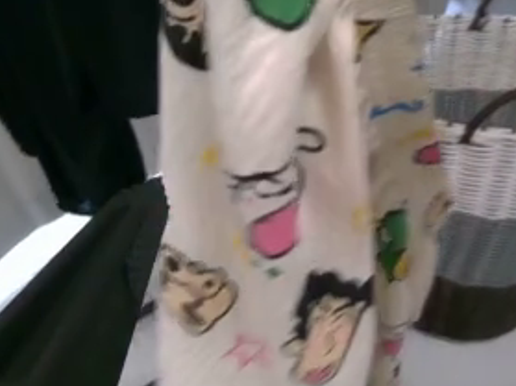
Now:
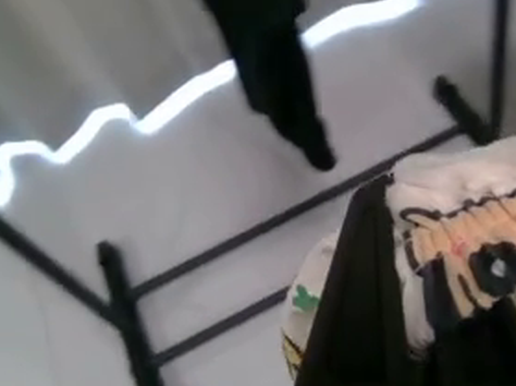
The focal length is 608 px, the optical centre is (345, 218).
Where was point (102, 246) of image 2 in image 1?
out of view
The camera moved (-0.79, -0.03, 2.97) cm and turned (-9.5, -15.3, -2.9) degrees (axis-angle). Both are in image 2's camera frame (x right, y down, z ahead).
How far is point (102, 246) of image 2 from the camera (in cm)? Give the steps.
Match in image 1: out of view, so can't triangulate
Depth by eye ≈ 108.1 cm
